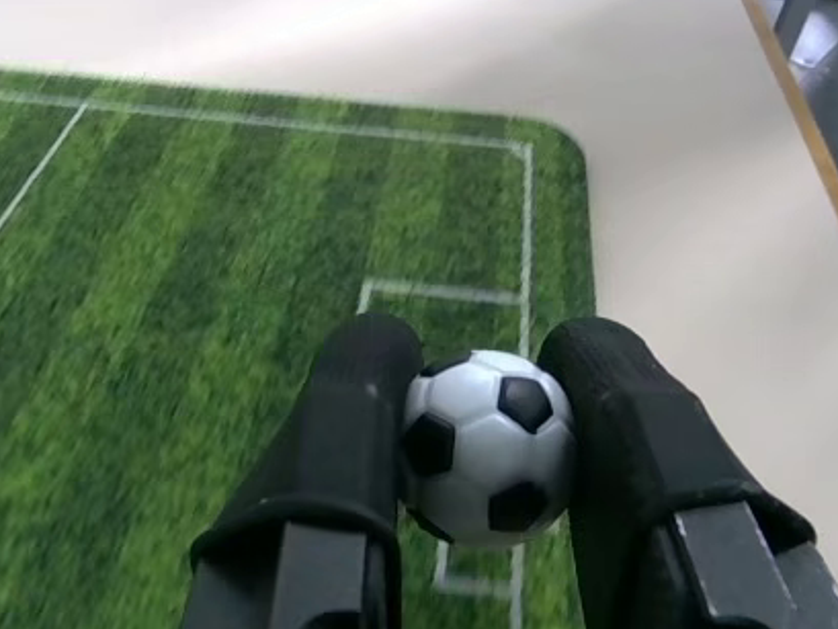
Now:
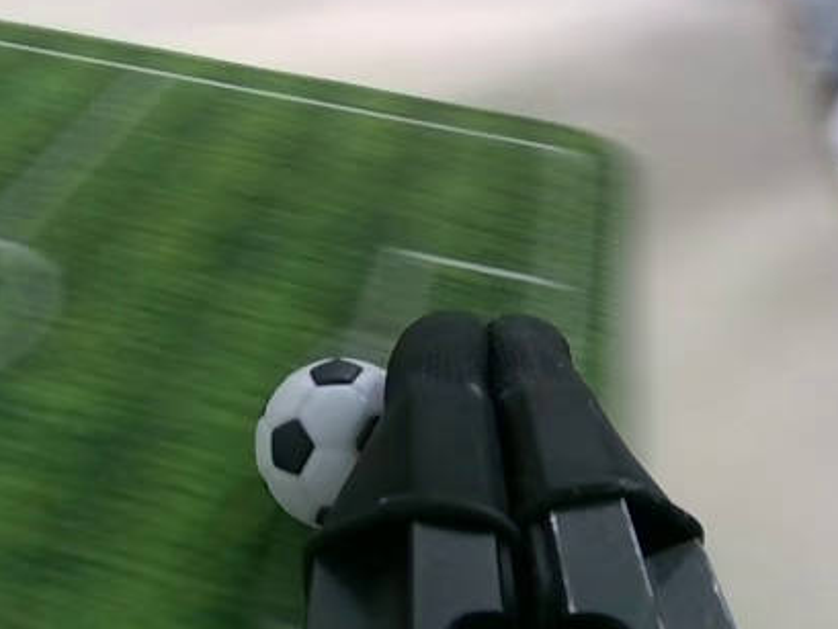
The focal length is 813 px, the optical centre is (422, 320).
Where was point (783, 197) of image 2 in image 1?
[748, 172]
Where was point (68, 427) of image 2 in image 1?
[34, 523]
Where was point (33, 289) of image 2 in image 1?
out of view
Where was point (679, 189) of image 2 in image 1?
[640, 175]
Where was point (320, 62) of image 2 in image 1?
[258, 73]
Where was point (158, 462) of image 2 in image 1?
[131, 551]
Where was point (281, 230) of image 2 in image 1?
[234, 272]
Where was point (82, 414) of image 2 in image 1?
[48, 507]
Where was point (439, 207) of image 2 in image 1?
[395, 227]
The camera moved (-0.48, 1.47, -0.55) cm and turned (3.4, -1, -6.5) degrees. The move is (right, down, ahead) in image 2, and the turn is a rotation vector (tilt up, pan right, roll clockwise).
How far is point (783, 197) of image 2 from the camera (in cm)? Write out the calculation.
Same point in image 1: (748, 172)
Lens distortion: small
Without the rotation = (748, 172) rotated by (-3.4, 1, 6.5) degrees = (774, 259)
Disparity in y = 259 - 197 = 62 px
Pixels from centre = 259 - 320 = -61 px
Depth = (focal length × move down - pixels from centre × move ahead) / disparity = (813 × 1.47 - (-61) × (-0.55)) / 62 = (1195.11 - 33.55) / 62 = 1161.56 / 62 = 18.7 cm
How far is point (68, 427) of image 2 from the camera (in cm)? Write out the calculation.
Same point in image 1: (34, 523)
Lens distortion: small
Without the rotation = (34, 523) rotated by (-3.4, 1, 6.5) degrees = (22, 528)
Disparity in y = 528 - 427 = 101 px
Pixels from centre = 528 - 320 = 208 px
Depth = (focal length × move down - pixels from centre × move ahead) / disparity = (813 × 1.47 - 208 × (-0.55)) / 101 = (1195.11 - (-114.4)) / 101 = 1309.51 / 101 = 13.0 cm
